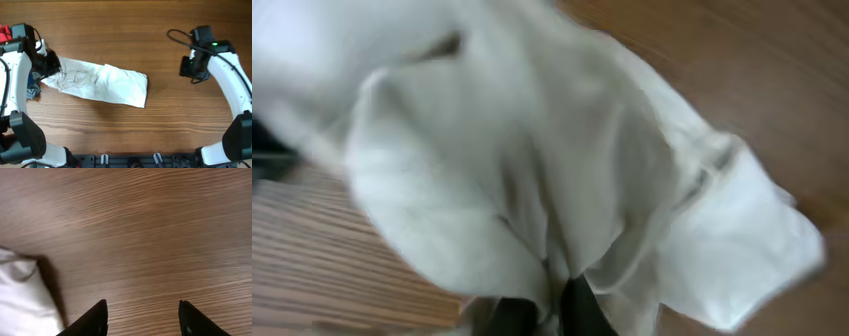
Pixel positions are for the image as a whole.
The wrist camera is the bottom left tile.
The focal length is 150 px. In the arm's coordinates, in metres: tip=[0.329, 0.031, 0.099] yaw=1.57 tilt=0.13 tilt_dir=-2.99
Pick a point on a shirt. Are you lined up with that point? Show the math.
Shirt: pixel (22, 303)
Where the gripper would land: (148, 253)
Offset right in the image ≈ -0.196 m
Offset up in the image ≈ -0.084 m
Image right, in the arm's axes = (cos(yaw), sin(yaw)) = (cos(1.57), sin(1.57)) = (0.001, 1.000)
Image up, in the arm's axes = (-sin(yaw), cos(yaw)) = (-1.000, 0.001)
Move = offset right × image right + offset up × image up = -0.196 × (0.001, 1.000) + (-0.084) × (-1.000, 0.001) = (0.084, -0.196) m
New position = tip + move = (0.329, 0.031) + (0.084, -0.196) = (0.413, -0.165) m
Length of the move = √(0.084² + (-0.196)²) = 0.213 m
Lined up (within 0.02 m)? 0.213 ≥ 0.02, so no
